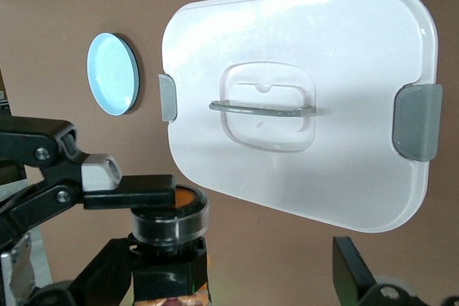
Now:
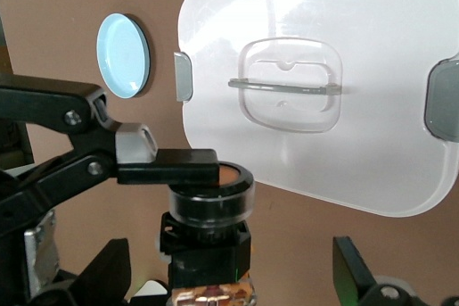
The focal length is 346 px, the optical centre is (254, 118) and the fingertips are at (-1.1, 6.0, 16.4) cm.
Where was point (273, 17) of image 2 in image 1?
[250, 42]
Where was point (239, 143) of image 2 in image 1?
[221, 161]
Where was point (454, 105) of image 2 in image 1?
[419, 127]
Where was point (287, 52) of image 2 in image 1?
[265, 75]
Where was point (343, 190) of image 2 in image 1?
[319, 207]
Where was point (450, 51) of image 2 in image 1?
[413, 76]
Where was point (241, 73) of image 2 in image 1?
[223, 95]
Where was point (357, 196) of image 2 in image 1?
[333, 213]
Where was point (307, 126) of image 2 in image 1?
[285, 145]
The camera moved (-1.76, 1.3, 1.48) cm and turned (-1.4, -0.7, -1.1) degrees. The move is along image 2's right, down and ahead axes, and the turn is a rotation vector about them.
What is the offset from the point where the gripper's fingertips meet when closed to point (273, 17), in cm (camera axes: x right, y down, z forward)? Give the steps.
In image 1: (250, 42)
Lens distortion: small
Corrected for the turn = (250, 42) rotated by (1.4, 0.7, 1.1) degrees = (256, 33)
Disparity in x = 256 − 273 = -17 px
Pixels from centre = 256 − 254 = 2 px
Depth = (focal length × move right − pixels from centre × move ahead) ÷ disparity = (346 × (-1.76) − 2 × 1.48) ÷ (-17) = (-608.96 − 2.96) ÷ (-17) = -611.92 ÷ (-17) = 36.0 cm
Right of the camera = (x − centre x) × depth ÷ focal length = (273 − 254) × 36.0 ÷ 346 = 2.0 cm
Down from the camera = (y − centre y) × depth ÷ focal length = (17 − 118) × 36.0 ÷ 346 = -10.5 cm
Offset = (right, down, depth) − fingertips = (2.0, -10.5, 36.0) − (-1.1, 6.0, 16.4) = (3.1, -16.5, 19.6) cm
Between the fingers? no
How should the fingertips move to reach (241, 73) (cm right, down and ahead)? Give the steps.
In image 1: (223, 95)
Lens distortion: small, but the parallax is too slight for a reliable depth
Estimated depth ≈ 39.3 cm
Right of the camera = (x − centre x) × depth ÷ focal length = (241 − 254) × 39.3 ÷ 346 = -1.5 cm
Down from the camera = (y − centre y) × depth ÷ focal length = (73 − 118) × 39.3 ÷ 346 = -5.1 cm
Offset = (right, down, depth) − fingertips = (-1.5, -5.1, 39.3) − (-1.1, 6.0, 16.4) = (-0.4, -11.1, 22.9) cm
Between the fingers? no
